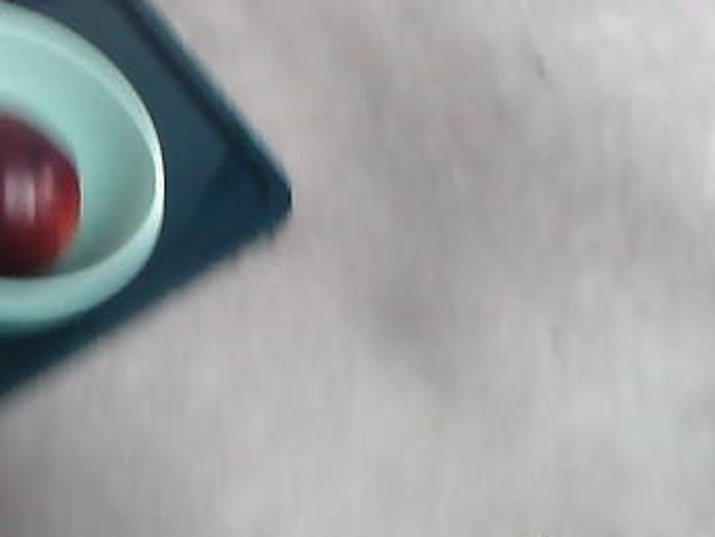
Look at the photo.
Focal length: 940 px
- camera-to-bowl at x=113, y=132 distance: 38 cm
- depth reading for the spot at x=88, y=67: 38 cm
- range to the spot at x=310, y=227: 46 cm
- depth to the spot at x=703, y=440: 53 cm
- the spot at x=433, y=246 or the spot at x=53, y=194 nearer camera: The spot at x=53, y=194
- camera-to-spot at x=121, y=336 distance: 38 cm
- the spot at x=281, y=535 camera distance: 37 cm
